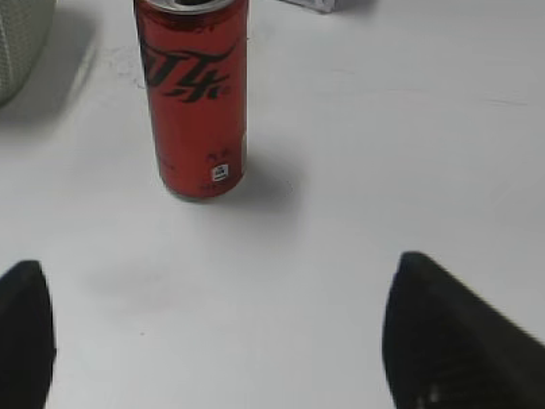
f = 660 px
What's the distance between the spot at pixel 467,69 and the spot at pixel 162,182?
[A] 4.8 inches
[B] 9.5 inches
B
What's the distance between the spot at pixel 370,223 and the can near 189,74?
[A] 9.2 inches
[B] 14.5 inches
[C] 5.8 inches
C
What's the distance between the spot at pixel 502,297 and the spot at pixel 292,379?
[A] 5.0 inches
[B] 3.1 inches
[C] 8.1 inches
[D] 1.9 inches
A
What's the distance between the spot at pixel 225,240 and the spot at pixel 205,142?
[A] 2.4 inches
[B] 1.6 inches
A
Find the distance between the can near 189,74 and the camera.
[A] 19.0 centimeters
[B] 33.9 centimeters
B
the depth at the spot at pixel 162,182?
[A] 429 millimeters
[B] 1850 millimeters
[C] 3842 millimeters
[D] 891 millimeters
A
